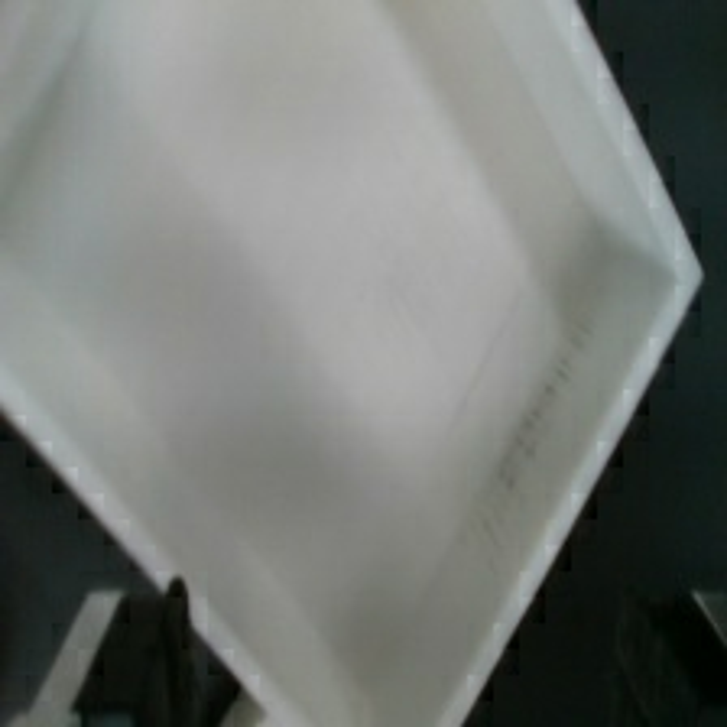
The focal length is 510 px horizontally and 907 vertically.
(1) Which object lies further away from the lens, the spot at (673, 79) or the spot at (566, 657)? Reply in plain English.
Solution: Of the spot at (673, 79) and the spot at (566, 657), the camera is farther from the spot at (566, 657).
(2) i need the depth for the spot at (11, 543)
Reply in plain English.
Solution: From the viewpoint of this photo, the spot at (11, 543) is 15.6 centimeters away.
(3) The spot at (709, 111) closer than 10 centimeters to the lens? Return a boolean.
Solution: False
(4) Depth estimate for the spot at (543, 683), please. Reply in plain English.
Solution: Along the camera's viewing axis, the spot at (543, 683) is 20.6 centimeters out.
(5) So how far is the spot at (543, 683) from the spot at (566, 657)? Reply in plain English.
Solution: Measured point to point, the spot at (543, 683) and the spot at (566, 657) are 1.1 centimeters apart.
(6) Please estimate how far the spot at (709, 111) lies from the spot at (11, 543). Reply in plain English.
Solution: The straight-line distance between the spot at (709, 111) and the spot at (11, 543) is 24.1 centimeters.
